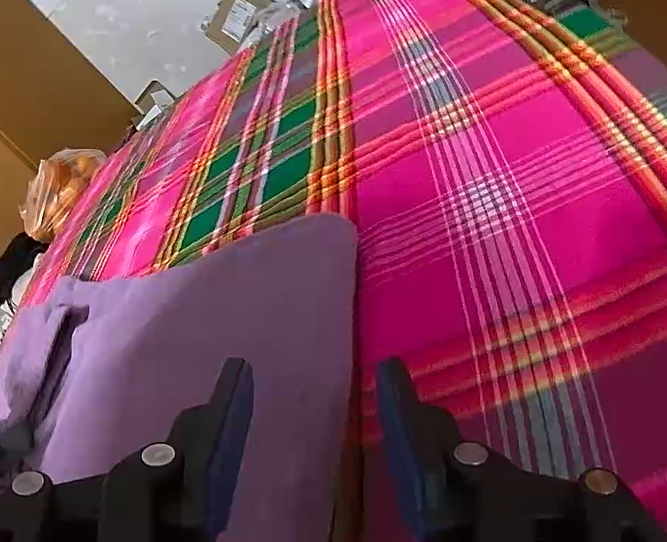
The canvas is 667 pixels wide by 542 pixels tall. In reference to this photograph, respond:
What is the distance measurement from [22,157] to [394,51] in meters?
1.265

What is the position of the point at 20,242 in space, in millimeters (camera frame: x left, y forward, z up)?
(854, 993, 69)

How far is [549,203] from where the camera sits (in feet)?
0.481

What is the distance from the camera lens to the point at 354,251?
18.8 centimetres

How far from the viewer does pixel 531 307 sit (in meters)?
0.129

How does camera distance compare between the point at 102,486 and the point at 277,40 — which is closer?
the point at 102,486

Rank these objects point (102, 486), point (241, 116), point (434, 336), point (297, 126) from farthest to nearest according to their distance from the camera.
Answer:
point (241, 116) > point (297, 126) > point (434, 336) > point (102, 486)

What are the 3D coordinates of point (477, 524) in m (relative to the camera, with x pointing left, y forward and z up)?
(-0.025, 0.063, -0.043)

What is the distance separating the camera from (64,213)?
3.137 ft

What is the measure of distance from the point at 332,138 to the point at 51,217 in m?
0.975

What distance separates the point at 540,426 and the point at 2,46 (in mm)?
1685

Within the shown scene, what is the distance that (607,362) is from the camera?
0.341 feet

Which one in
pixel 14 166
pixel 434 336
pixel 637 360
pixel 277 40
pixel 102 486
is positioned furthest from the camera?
pixel 14 166

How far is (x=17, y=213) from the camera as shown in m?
1.240

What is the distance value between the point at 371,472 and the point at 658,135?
0.159 metres

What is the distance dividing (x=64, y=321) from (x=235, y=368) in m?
0.272

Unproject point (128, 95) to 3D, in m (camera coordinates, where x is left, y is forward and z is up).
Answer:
(0.814, 1.531, 0.697)

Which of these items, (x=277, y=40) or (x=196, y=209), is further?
(x=277, y=40)

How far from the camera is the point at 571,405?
0.104 m

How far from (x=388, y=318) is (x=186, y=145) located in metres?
0.398

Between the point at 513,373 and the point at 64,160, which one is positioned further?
the point at 64,160

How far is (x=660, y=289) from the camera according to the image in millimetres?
104

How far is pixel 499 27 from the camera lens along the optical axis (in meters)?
0.246
